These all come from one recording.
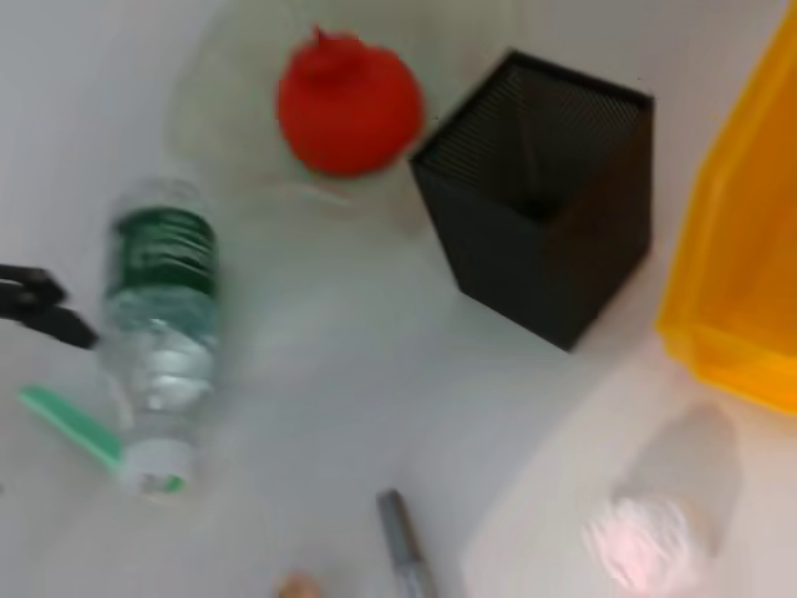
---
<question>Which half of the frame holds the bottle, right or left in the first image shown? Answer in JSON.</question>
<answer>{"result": "left"}</answer>
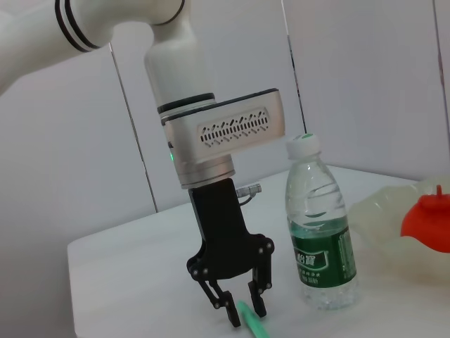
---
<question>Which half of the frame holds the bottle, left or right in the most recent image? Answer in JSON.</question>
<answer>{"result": "right"}</answer>
